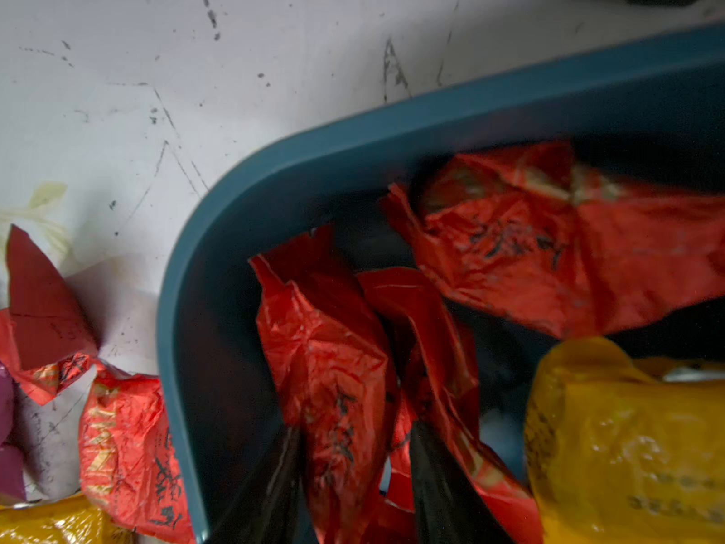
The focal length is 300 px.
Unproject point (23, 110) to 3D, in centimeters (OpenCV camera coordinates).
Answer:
(-17.8, -7.9, 15.2)

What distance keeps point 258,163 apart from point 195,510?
0.279 feet

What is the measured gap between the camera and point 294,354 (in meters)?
0.09

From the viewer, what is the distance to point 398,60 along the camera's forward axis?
0.12 m

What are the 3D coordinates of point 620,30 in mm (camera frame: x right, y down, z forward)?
(86, -75, 103)

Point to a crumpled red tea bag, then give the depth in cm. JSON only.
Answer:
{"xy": [336, 358], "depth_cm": 8.8}

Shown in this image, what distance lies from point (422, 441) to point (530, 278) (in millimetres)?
49

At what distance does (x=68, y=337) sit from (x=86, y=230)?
0.05 meters

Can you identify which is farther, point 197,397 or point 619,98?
point 197,397

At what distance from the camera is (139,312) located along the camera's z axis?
15.8 cm

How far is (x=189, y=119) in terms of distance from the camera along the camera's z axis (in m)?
0.14

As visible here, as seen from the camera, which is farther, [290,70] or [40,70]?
[40,70]

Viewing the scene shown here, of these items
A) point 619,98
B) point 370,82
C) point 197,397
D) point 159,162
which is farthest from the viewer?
point 159,162

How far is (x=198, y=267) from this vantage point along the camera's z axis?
73mm

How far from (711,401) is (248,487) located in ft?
0.35

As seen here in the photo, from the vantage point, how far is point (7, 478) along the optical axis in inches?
6.86

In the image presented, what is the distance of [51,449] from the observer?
0.19m

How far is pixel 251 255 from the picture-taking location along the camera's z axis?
0.09 m
